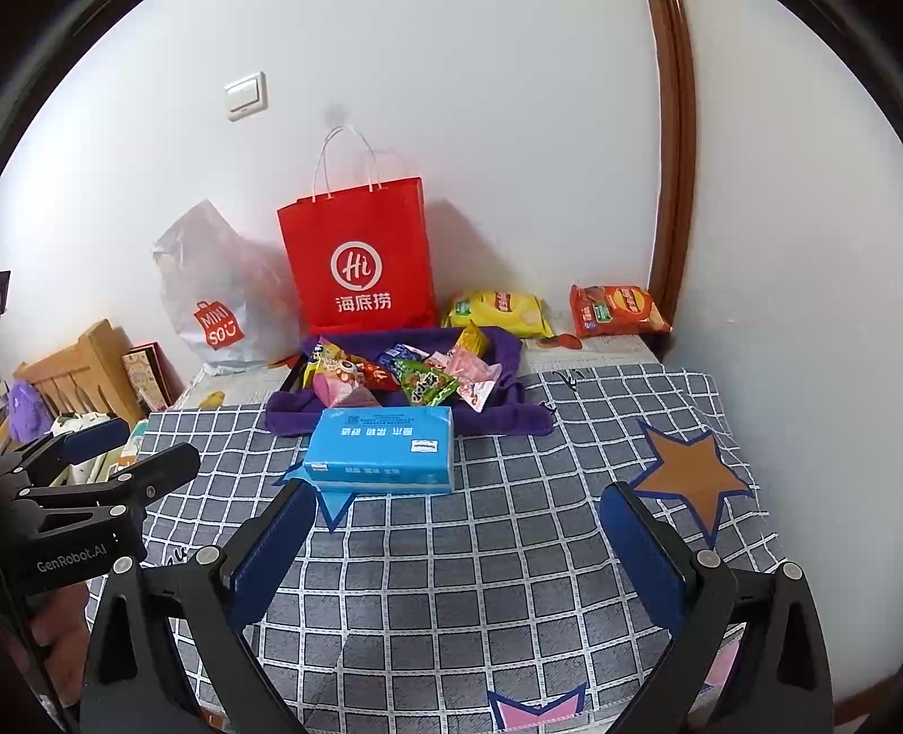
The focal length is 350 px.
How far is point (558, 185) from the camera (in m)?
0.541
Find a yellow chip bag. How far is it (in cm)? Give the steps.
Pixel: (518, 314)
Edge pixels: (449, 309), (543, 318)
Span in pixels = √((543 - 449)² + (318 - 309)²) = 94 px
Physical span ≈ 16.6 cm
Depth = focal length · physical span / span in pixels = 350 · 16.6 / 94 = 61.8 cm
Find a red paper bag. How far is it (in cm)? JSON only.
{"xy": [355, 245], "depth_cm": 48.5}
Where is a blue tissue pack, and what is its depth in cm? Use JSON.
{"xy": [362, 449], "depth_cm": 34.0}
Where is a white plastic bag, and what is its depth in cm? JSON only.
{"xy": [230, 296], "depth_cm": 46.8}
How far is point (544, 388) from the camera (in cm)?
47.6
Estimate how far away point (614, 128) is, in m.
0.462
